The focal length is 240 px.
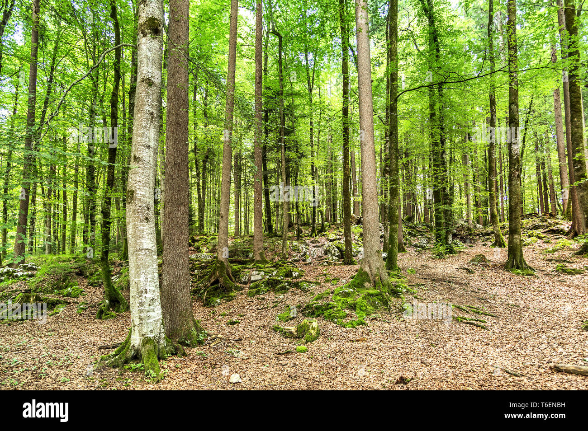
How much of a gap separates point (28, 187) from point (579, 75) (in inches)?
619

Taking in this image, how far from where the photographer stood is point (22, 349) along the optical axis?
5250 millimetres

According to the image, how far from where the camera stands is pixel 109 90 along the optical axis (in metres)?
12.3

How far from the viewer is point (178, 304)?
5.38 m

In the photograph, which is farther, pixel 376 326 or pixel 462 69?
pixel 462 69

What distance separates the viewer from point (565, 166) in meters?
12.1

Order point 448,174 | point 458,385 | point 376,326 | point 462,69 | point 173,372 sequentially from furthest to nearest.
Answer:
point 448,174
point 462,69
point 376,326
point 173,372
point 458,385

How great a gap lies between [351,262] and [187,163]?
851 centimetres

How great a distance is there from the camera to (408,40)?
12.6 metres

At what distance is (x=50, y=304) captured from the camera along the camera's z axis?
8062 millimetres

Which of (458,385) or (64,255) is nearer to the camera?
(458,385)

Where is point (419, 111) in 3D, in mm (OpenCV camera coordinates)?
(6173, -5087, 11719)

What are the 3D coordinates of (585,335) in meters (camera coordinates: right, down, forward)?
(5.49, 2.27, 4.50)

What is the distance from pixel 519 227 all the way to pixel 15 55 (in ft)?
52.3

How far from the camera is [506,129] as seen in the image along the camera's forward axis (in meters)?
16.7

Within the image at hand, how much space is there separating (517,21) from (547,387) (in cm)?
1185

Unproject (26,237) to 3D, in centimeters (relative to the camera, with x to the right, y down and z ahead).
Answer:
(-502, 41, 449)

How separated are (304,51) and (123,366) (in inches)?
565

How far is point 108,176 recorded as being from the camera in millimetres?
7766

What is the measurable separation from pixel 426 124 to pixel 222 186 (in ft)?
34.0

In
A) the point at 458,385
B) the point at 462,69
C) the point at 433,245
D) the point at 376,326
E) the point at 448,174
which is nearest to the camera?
the point at 458,385

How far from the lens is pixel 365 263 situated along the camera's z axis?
23.9 feet

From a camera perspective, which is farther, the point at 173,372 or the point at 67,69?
the point at 67,69
